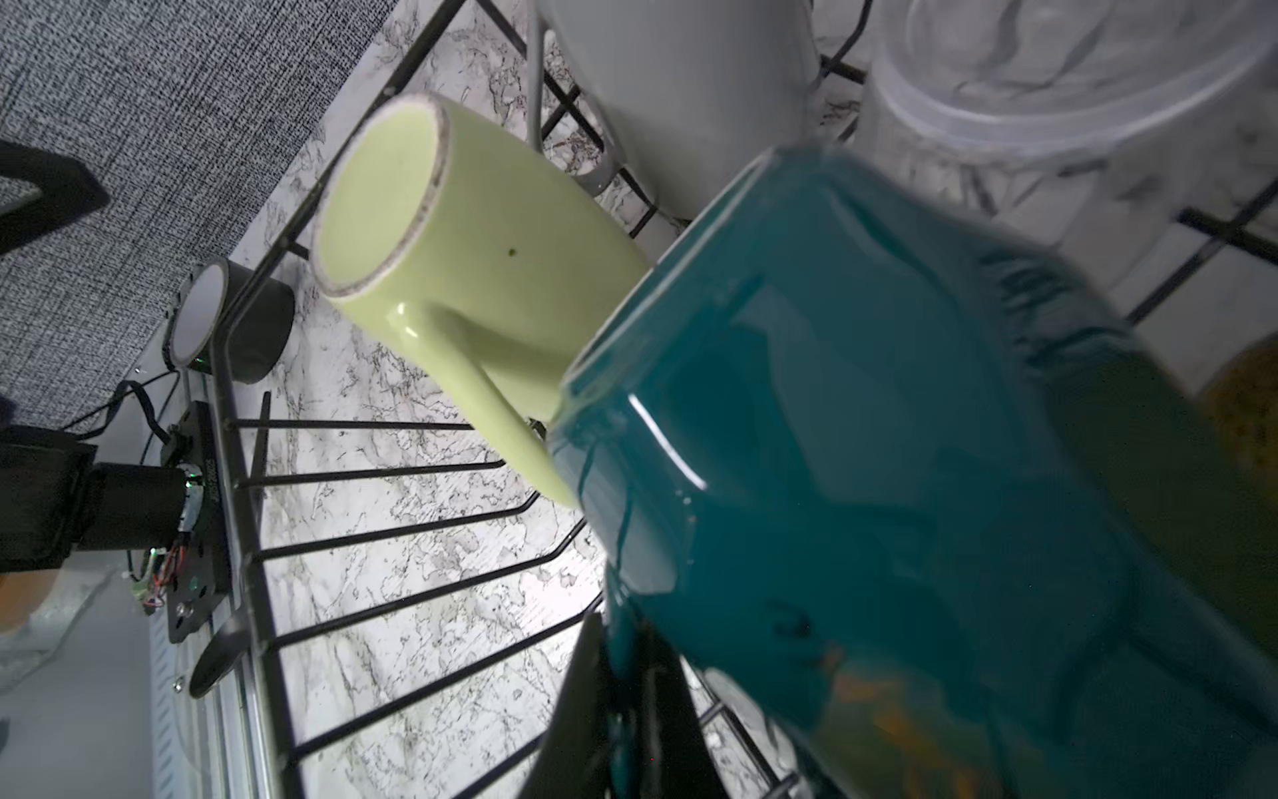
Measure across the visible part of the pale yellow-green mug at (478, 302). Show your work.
Actual span ≈ 6.1 cm
Endpoints: (421, 366), (581, 189)
Span in the image = √((581 - 421)² + (366 - 189)²) = 239 px
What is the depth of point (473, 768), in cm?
20.9
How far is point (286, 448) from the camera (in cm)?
35.5
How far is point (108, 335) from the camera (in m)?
0.535
